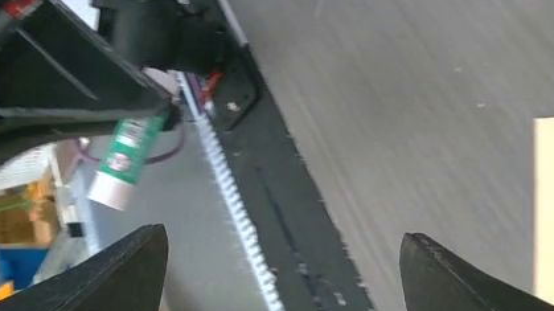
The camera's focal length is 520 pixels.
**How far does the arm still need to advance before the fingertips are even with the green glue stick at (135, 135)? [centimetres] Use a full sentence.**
The approach depth from the fingertips to the green glue stick at (135, 135) is about 10.3 centimetres.

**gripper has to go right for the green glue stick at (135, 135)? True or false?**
False

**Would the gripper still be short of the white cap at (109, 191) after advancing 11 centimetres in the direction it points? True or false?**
False

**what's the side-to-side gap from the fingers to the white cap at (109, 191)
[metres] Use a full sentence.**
Taken left-right from the claw, the white cap at (109, 191) is located 0.089 metres to the left.

